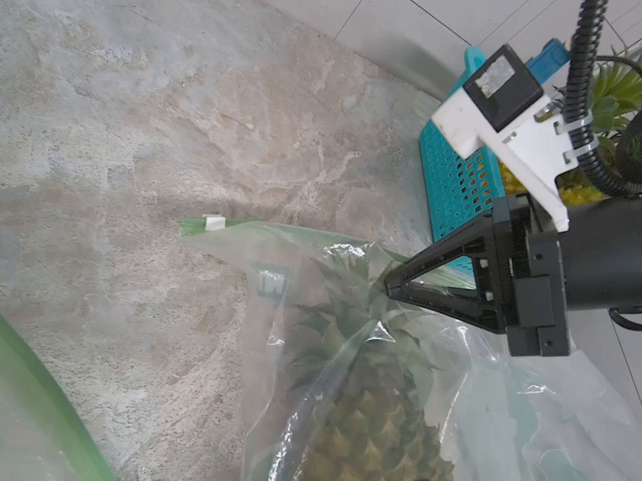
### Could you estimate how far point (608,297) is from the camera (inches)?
roughly 8.3 inches

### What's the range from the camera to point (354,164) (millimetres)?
roughly 425 millimetres

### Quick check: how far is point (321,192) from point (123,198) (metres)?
roughly 0.186 metres

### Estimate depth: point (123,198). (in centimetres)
roughly 24.8 centimetres

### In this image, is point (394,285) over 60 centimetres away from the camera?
no

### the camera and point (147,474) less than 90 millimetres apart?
no

